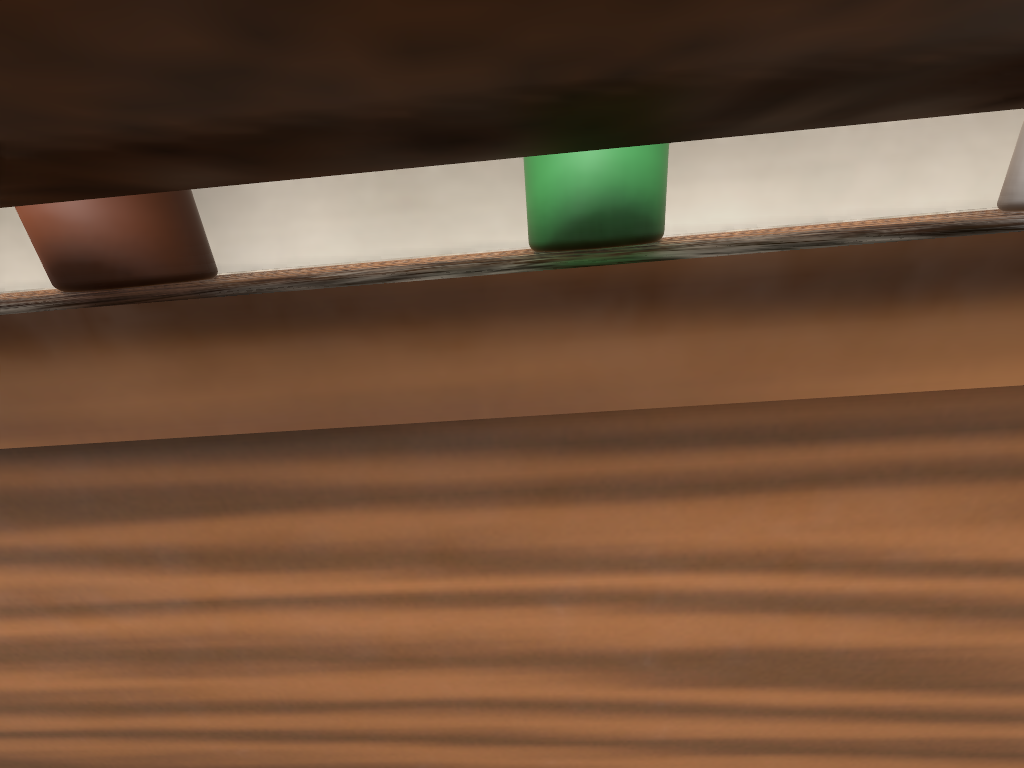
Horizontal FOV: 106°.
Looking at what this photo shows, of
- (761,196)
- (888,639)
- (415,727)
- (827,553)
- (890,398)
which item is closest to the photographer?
(890,398)

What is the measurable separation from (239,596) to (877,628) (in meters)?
0.444

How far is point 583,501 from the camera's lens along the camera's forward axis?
0.234 meters

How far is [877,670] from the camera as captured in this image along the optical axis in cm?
27.8

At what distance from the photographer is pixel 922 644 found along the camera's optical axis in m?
0.268

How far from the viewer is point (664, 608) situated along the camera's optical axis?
263mm

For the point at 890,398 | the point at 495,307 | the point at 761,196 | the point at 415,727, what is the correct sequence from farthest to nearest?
the point at 761,196 > the point at 415,727 > the point at 890,398 > the point at 495,307

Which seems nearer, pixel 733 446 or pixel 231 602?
pixel 733 446

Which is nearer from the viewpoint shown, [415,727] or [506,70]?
[506,70]

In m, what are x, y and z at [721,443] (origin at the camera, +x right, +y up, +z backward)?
(0.119, -0.034, -0.218)

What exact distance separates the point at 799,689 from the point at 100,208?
0.630 metres

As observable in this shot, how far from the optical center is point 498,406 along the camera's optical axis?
13.7cm

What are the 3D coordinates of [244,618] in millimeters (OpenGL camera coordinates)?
(-193, -169, -277)

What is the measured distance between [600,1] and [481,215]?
29.90 inches

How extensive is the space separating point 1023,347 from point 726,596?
0.205 meters

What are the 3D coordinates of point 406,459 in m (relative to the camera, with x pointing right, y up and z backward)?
(-0.063, -0.045, -0.227)

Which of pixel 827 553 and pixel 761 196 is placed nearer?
pixel 827 553

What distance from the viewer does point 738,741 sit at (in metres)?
0.311

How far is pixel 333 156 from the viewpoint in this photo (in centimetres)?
16.5

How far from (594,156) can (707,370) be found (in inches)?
7.54

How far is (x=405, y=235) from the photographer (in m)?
0.794

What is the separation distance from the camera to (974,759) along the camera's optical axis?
1.020 ft

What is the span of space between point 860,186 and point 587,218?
0.827m
